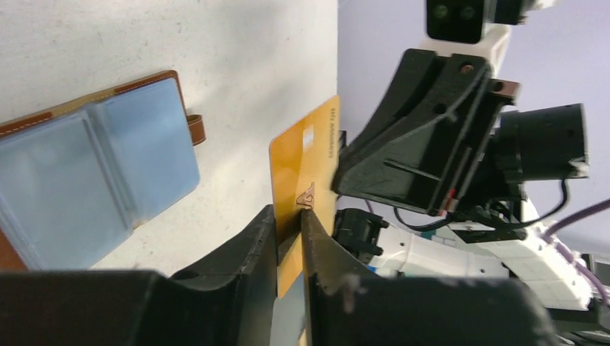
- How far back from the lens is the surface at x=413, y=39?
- 604mm
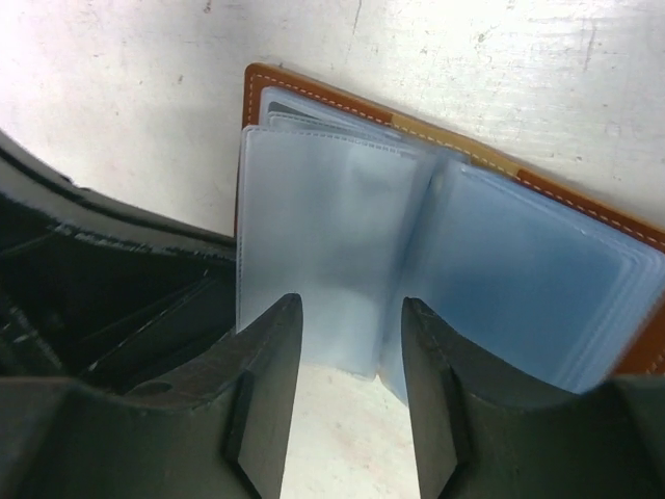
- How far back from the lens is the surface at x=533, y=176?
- 126mm
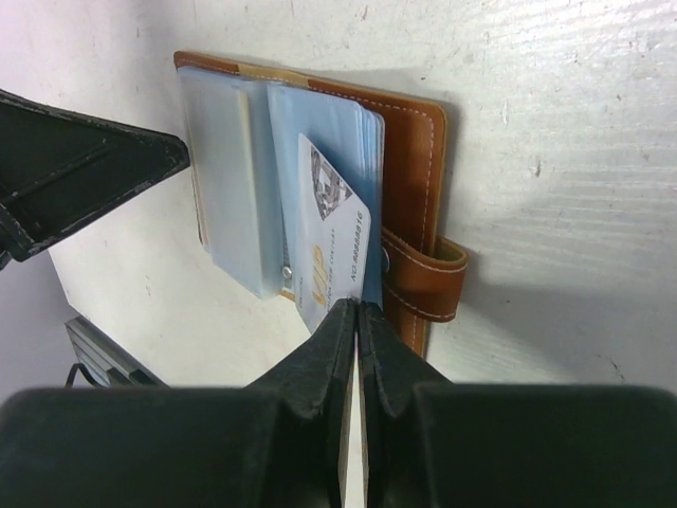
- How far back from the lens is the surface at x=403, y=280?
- 146mm
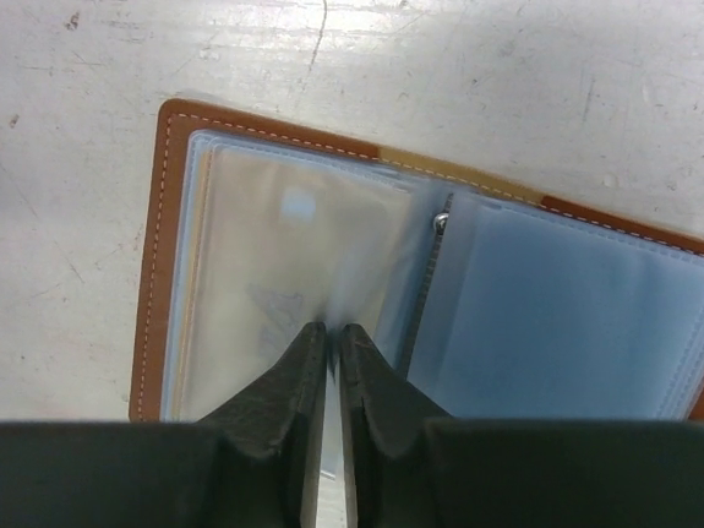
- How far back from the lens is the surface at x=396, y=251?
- 143mm
